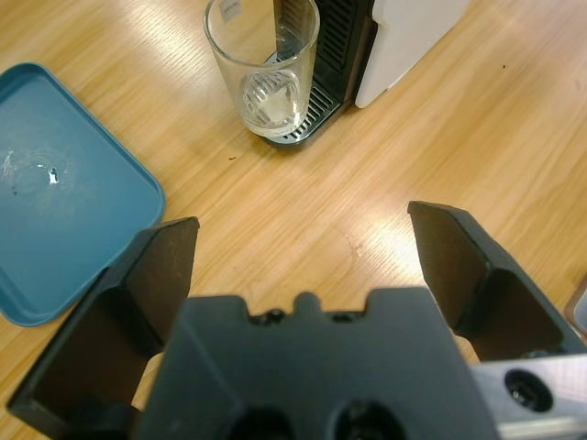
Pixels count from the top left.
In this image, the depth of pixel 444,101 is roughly 29 centimetres.
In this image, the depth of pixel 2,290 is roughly 23 centimetres.
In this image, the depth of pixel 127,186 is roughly 26 centimetres.
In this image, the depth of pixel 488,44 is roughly 30 centimetres.
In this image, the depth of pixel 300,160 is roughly 27 centimetres.
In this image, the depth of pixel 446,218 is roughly 9 centimetres.
